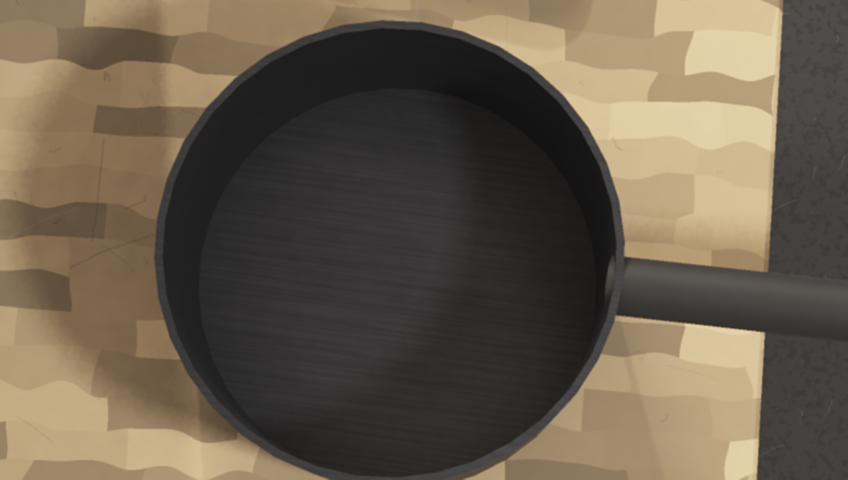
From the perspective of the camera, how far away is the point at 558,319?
929mm

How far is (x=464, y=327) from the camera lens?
0.930m

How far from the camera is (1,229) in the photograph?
0.944 meters

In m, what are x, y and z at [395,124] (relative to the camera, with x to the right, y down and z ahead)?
(-0.012, -0.047, 0.943)

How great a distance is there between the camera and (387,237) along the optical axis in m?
0.936

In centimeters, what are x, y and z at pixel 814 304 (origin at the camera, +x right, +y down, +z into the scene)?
(13.8, 2.3, 82.4)

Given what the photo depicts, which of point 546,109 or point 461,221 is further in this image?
point 461,221

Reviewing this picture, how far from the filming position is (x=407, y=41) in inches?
34.33

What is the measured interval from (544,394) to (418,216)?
0.286ft

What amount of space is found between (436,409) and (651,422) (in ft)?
0.280

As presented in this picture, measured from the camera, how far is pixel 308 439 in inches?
36.39

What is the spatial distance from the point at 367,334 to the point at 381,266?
0.028 m

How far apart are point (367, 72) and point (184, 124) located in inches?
3.31

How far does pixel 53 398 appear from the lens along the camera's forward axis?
3.061ft

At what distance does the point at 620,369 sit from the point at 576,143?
10.8cm

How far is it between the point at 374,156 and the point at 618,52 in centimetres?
10.8

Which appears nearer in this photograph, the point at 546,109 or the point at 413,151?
the point at 546,109

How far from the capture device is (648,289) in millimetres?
837

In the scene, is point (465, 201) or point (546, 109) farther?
point (465, 201)

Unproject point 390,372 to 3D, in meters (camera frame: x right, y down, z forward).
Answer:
(-0.013, 0.053, 0.928)

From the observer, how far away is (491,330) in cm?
92.9
